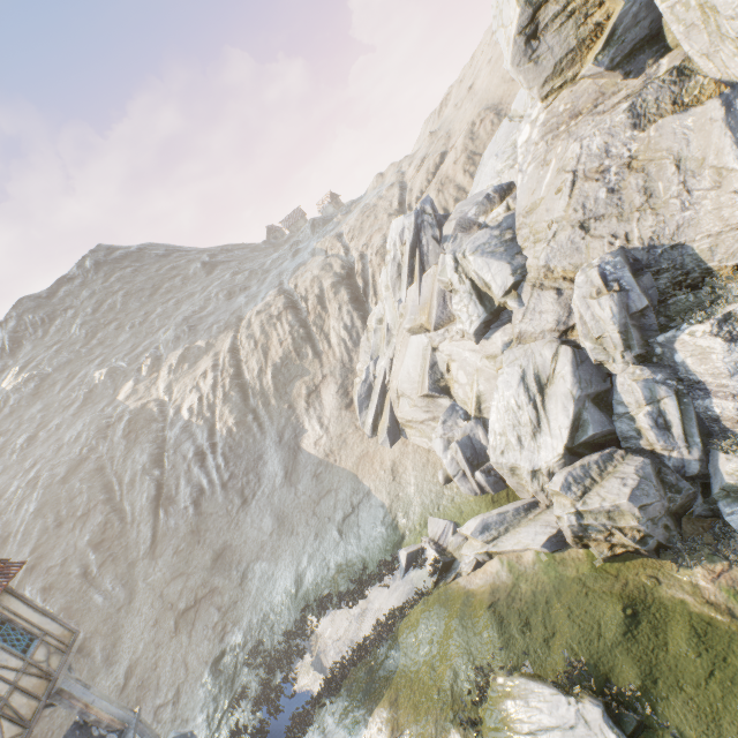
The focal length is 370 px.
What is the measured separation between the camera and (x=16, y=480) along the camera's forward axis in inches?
1838

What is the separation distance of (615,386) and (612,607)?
24.1ft

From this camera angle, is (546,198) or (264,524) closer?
(546,198)

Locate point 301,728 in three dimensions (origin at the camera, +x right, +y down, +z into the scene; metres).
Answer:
(-2.80, 14.88, 15.29)

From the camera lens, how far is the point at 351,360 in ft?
112

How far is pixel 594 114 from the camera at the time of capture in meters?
15.4

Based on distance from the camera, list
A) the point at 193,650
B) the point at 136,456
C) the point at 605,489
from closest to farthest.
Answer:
the point at 605,489
the point at 193,650
the point at 136,456

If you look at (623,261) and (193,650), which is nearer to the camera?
(623,261)

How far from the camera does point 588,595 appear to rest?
38.8 ft

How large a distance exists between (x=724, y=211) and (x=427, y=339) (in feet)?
47.7

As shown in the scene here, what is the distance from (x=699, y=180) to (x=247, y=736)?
29058mm

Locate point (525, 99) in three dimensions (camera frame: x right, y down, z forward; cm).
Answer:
(1087, -1873, 2567)

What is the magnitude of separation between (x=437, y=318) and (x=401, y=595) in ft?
50.0

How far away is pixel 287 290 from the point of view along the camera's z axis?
51.9 metres

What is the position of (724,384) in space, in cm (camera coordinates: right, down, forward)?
(1107, 48, 1148)

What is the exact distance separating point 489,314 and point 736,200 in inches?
375

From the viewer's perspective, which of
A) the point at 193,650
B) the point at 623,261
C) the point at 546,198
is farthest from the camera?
the point at 193,650

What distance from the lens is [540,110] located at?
18.4m

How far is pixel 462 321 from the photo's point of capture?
67.1 ft

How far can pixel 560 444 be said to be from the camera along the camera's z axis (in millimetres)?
14180

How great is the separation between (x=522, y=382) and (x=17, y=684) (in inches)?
768

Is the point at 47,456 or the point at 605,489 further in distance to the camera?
the point at 47,456

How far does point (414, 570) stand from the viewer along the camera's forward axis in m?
18.1
